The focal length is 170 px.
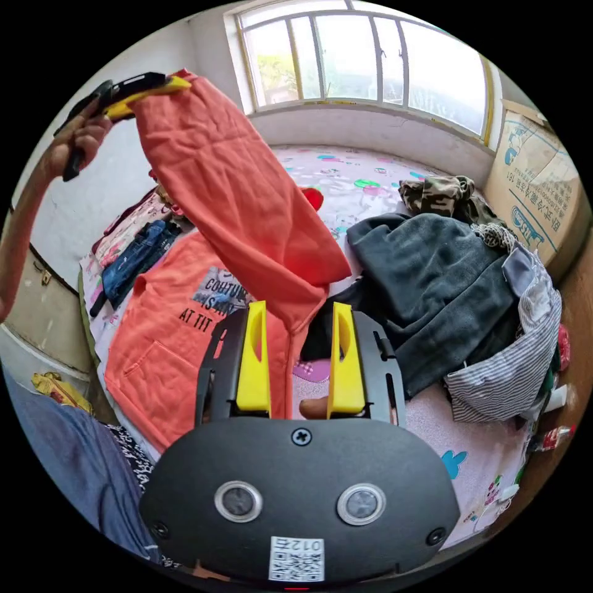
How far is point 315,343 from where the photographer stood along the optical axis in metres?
0.400

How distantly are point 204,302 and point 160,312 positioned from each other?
0.175 meters

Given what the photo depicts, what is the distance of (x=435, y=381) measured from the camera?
0.978 ft

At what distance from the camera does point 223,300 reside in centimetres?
48.4

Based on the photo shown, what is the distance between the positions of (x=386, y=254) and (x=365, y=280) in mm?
113

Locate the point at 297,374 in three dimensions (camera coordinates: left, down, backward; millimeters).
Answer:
(-3, 162, -372)

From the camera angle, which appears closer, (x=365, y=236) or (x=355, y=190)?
(x=365, y=236)

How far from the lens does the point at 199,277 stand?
0.539 meters

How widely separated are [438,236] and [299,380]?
607 mm

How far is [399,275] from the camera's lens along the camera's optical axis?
1.396 feet

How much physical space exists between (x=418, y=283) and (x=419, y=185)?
0.513 m

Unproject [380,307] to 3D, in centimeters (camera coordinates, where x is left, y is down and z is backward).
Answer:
(-21.7, 1.5, -41.1)

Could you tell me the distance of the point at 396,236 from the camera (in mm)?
514

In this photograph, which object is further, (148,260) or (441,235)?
(148,260)

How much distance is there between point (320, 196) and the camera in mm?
561

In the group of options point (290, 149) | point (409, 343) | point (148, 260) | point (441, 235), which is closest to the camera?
point (409, 343)

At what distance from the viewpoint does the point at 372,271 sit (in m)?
0.431

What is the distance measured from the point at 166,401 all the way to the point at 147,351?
7.11 inches

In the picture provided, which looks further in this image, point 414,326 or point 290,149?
point 290,149

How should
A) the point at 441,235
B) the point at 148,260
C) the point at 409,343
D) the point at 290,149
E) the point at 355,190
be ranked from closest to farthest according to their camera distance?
the point at 409,343 → the point at 441,235 → the point at 148,260 → the point at 355,190 → the point at 290,149

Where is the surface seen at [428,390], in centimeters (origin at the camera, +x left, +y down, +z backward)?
(-32.5, 21.5, -31.8)

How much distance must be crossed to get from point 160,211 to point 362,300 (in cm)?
145.0

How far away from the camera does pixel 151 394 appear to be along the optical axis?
1.114 ft
